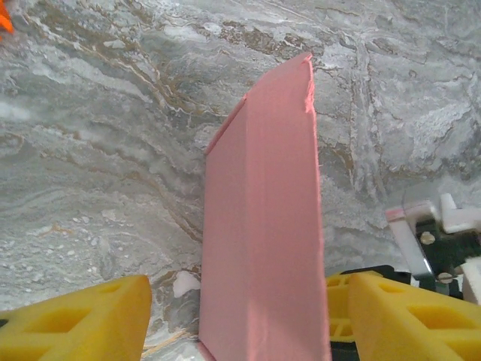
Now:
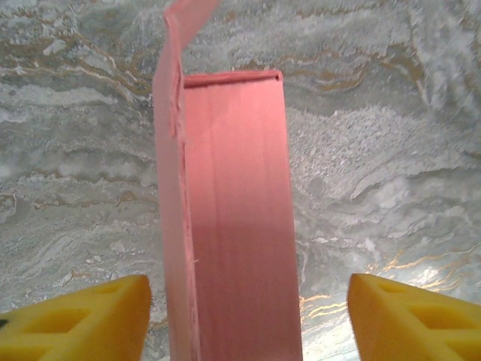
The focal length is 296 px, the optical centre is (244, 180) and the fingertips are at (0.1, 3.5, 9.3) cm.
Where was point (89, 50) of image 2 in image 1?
[143, 58]
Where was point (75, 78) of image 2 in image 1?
[123, 72]
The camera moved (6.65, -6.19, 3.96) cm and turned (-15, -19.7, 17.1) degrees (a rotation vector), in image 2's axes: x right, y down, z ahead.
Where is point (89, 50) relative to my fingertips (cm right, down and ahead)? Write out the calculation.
Match in image 1: (143, 58)
Lens distortion: small
Without the rotation = (143, 58) rotated by (15, 19.7, -17.1) degrees = (197, -6)
Shift in x = 197 - 89 = 108 px
Pixels from centre = 197 - 244 = -47 px
Depth = (focal length * move right - pixels from centre * move ahead) / shift = (296 * 6.65 - (-47) * 3.96) / 108 = (1968.4 - (-186.12)) / 108 = 2154.52 / 108 = 19.9 cm
Right of the camera: about -10.5 cm
Down from the camera: about -9.0 cm
Offset = (right, down, depth) - fingertips = (-10.5, -9.0, 19.9) - (0.1, 3.5, 9.3) = (-10.6, -12.5, 10.6) cm
Is that point where the fingertips would close? no
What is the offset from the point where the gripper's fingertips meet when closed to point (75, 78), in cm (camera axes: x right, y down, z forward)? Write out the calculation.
Match in image 1: (123, 72)
Lens distortion: small
Without the rotation = (123, 72) rotated by (15, 19.7, -17.1) degrees = (185, 18)
Shift in x = 185 - 75 = 110 px
Pixels from centre = 185 - 244 = -59 px
Depth = (focal length * move right - pixels from centre * move ahead) / shift = (296 * 6.65 - (-59) * 3.96) / 110 = (1968.4 - (-233.64)) / 110 = 2202.04 / 110 = 20.0 cm
Right of the camera = (x - centre x) * depth / focal length = (75 - 244) * 20.0 / 296 = -11.4 cm
Down from the camera = (y - centre y) * depth / focal length = (78 - 180) * 20.0 / 296 = -6.9 cm
Offset = (right, down, depth) - fingertips = (-11.4, -6.9, 20.0) - (0.1, 3.5, 9.3) = (-11.5, -10.4, 10.7) cm
Is that point where the fingertips would close? no
